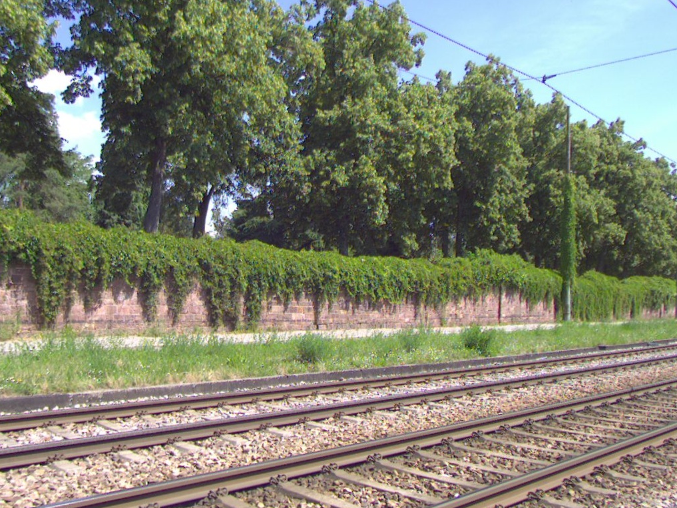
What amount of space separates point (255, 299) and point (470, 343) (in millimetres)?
7182

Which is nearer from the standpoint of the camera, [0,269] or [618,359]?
[0,269]

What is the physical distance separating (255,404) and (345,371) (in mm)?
3361

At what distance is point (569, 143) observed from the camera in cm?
5029

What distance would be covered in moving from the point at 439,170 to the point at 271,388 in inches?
934

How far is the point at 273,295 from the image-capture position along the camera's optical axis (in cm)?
2224

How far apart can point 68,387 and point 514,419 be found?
5611 mm

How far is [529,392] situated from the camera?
37.0ft

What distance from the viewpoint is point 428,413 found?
8.84m

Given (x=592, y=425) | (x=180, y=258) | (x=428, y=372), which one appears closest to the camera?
(x=592, y=425)

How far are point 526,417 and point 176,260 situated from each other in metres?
12.1

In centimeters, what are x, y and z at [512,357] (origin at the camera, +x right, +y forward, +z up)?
(412, 1707, -246)

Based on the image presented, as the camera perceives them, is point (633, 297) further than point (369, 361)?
Yes

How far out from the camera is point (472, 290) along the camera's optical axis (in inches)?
1300

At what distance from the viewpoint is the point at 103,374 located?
8.76 meters

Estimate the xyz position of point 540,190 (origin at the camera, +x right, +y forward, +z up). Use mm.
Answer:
(13768, 50413, 4172)

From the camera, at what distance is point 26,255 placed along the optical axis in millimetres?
14802

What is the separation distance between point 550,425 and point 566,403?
119 centimetres

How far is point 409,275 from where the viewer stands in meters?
28.2

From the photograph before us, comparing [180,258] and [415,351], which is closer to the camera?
[415,351]

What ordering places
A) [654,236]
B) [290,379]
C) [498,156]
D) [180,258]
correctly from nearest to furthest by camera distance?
[290,379] → [180,258] → [498,156] → [654,236]

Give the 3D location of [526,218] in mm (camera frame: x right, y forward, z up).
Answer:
(12764, 50002, 2262)

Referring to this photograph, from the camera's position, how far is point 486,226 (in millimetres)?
41487
